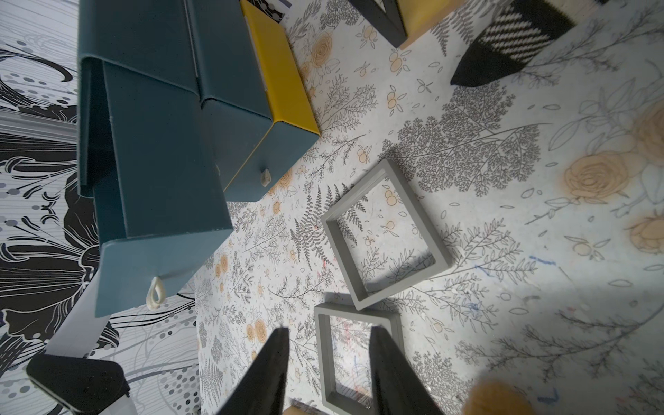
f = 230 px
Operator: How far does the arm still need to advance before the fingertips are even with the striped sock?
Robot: Roughly 12.0 cm.
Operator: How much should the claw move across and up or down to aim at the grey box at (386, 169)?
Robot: Move 5.4 cm right and 1.8 cm up to align with the grey box at (386, 169).
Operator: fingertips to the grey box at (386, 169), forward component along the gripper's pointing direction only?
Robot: 15.6 cm.
